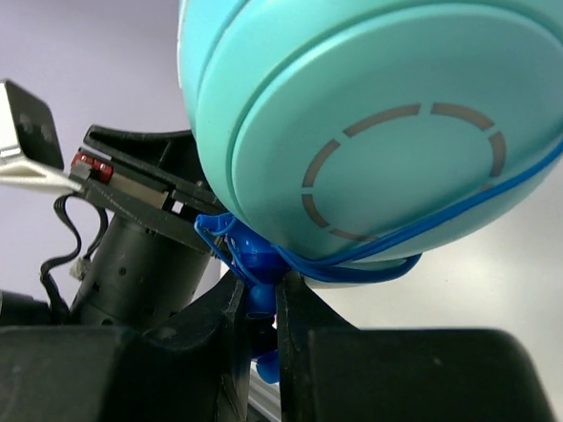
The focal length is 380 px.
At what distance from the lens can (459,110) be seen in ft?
0.250

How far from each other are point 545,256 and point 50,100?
0.755 meters

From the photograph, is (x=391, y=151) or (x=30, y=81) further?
(x=30, y=81)

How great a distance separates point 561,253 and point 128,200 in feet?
0.809

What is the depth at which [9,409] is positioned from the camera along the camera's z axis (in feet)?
0.096

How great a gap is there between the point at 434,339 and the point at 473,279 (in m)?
0.272

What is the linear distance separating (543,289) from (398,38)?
23.2 cm

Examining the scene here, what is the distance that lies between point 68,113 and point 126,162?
0.601m

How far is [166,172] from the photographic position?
7.35 inches

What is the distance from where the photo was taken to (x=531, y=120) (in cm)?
7.9

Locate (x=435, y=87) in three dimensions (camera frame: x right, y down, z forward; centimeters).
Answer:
(2.9, -2.4, 7.2)

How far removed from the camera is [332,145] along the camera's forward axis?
81 millimetres

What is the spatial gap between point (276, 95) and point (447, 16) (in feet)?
0.102

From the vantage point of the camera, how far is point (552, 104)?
0.076m

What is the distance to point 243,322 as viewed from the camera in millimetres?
94

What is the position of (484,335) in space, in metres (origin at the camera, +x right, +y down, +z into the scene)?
(0.018, 0.011, 0.033)

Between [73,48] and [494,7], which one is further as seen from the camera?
[73,48]

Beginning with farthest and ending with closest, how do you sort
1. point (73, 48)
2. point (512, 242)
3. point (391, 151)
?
point (73, 48) → point (512, 242) → point (391, 151)

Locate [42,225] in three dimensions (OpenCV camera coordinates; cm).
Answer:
(-41.1, 2.6, 63.9)

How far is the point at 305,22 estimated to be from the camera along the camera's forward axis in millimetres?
63

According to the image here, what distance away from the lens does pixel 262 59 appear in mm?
68

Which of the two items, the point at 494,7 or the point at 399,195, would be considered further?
the point at 399,195

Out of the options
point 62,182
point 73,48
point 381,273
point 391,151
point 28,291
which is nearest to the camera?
point 391,151
